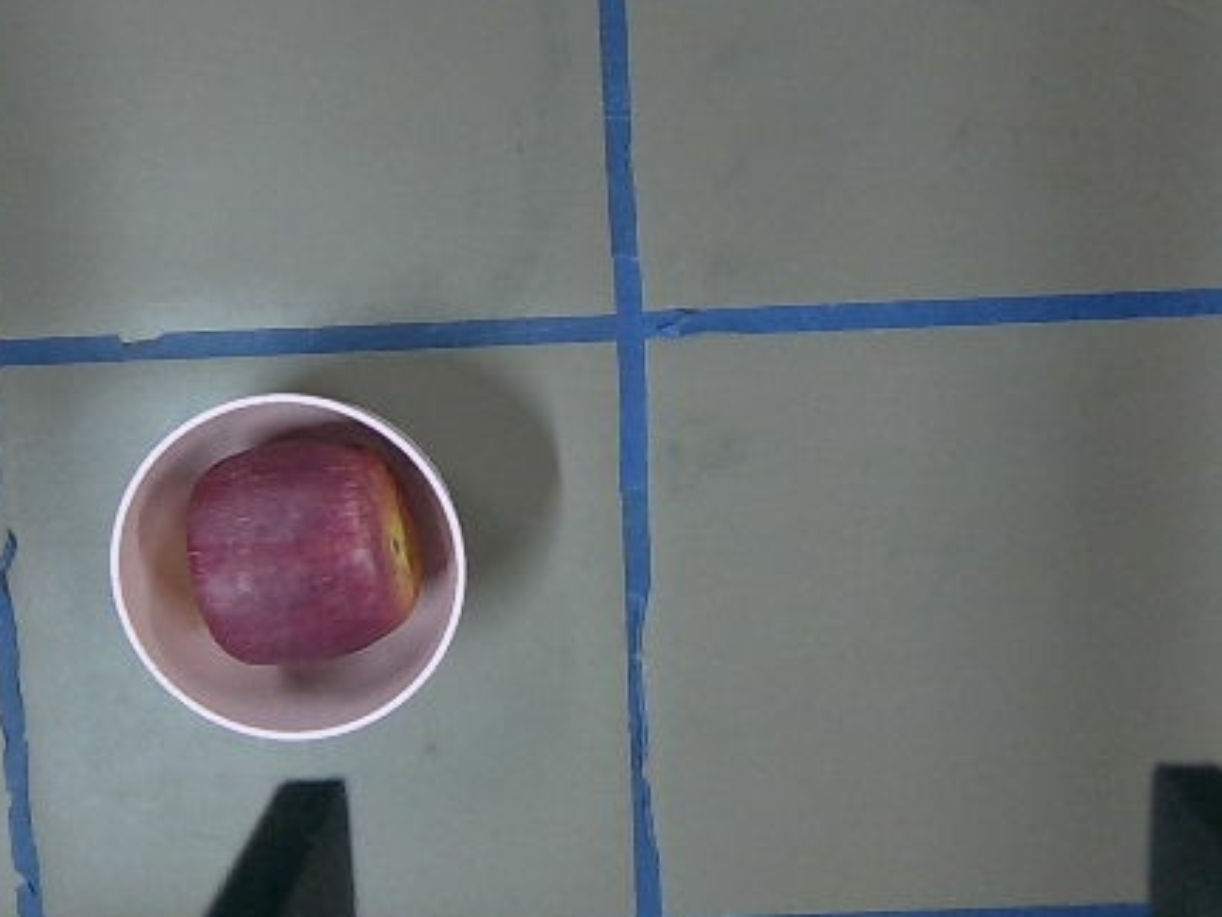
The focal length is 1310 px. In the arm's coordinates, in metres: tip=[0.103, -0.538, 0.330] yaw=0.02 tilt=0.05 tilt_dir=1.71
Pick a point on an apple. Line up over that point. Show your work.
Apple: pixel (304, 553)
Where the gripper would land: (691, 440)
Offset right in the picture ≈ -0.128 m
Offset up in the picture ≈ -0.025 m
Picture right, in the arm's axes = (cos(yaw), sin(yaw)) = (cos(0.02), sin(0.02)) = (1.000, 0.020)
Picture up, in the arm's axes = (-sin(yaw), cos(yaw)) = (-0.020, 1.000)
Move = offset right × picture right + offset up × picture up = -0.128 × (1.000, 0.020) + (-0.025) × (-0.020, 1.000) = (-0.128, -0.028) m
New position = tip + move = (0.103, -0.538) + (-0.128, -0.028) = (-0.025, -0.566) m
Length of the move = √((-0.128)² + (-0.028)²) = 0.131 m
Already lined up (within 0.02 m)? 0.131 ≥ 0.02, so no
